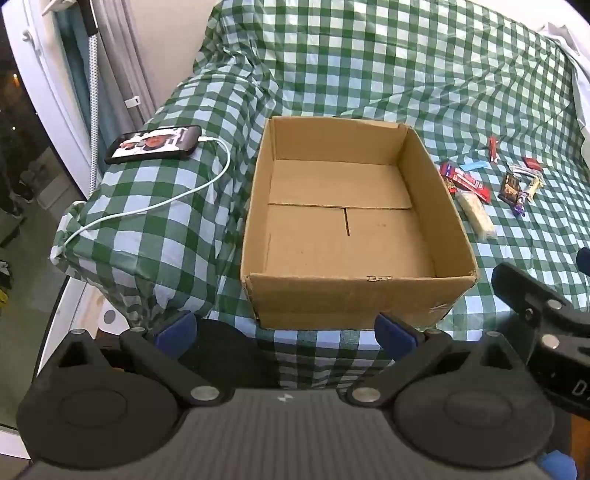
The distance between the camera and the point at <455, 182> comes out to 51 centimetres.
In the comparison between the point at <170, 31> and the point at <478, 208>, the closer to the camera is the point at <478, 208>.
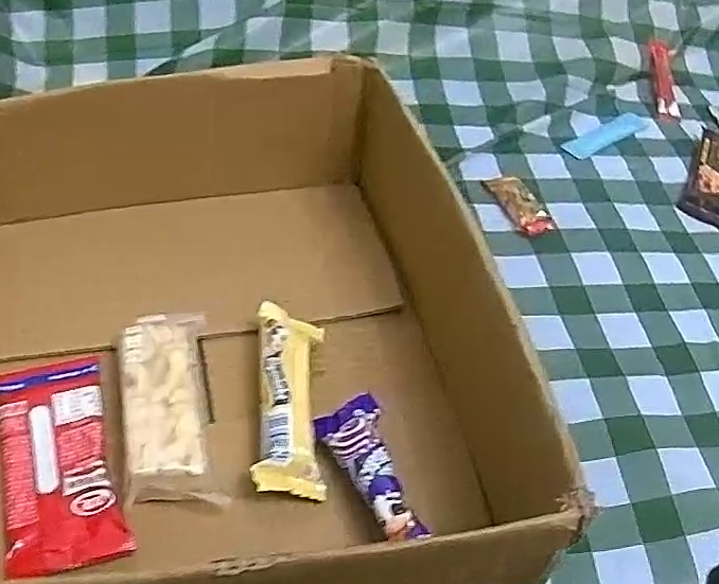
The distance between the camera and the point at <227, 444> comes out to 40 centimetres.
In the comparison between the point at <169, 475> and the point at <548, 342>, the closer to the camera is the point at <169, 475>.
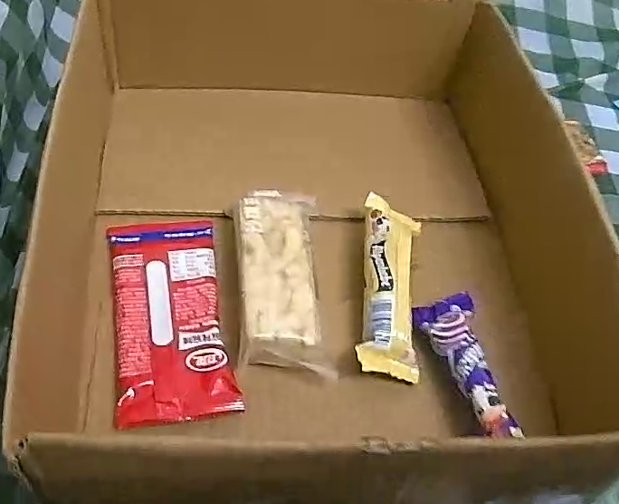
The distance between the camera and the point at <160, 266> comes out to 37 centimetres.
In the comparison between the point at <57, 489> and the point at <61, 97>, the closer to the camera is the point at <57, 489>.
